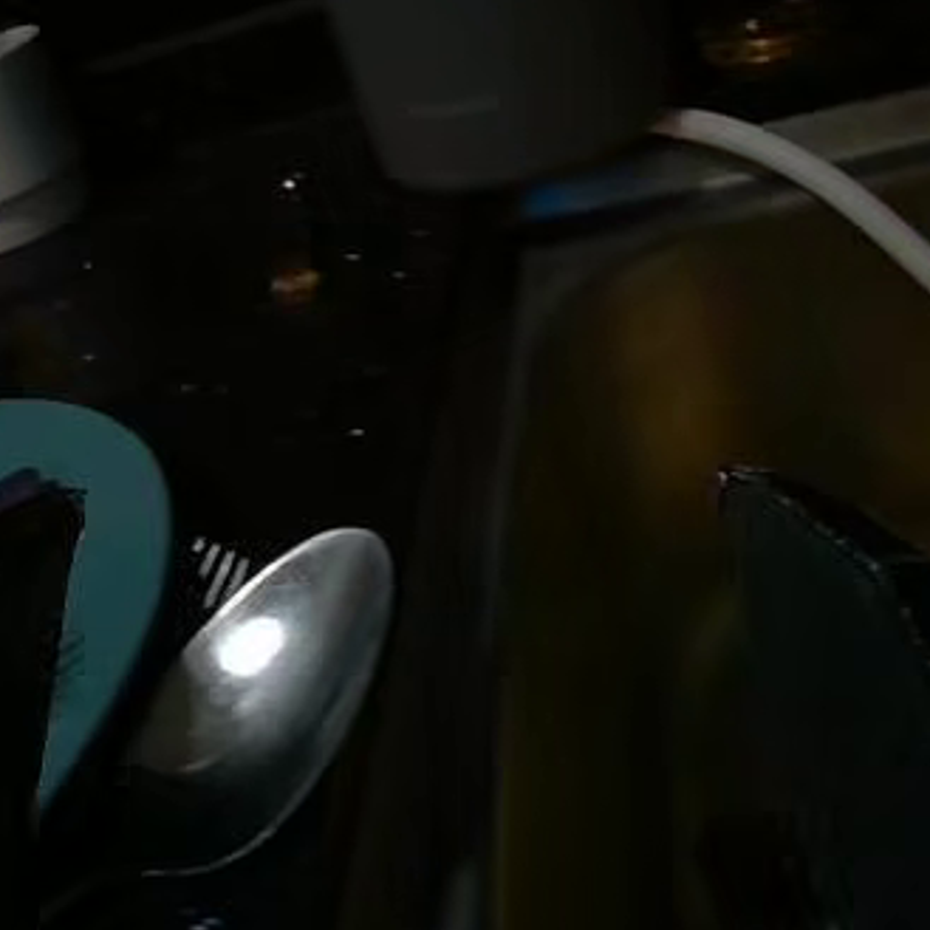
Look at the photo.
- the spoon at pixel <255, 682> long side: 63 mm
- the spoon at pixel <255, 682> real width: 32 mm
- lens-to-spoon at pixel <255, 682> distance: 188 mm
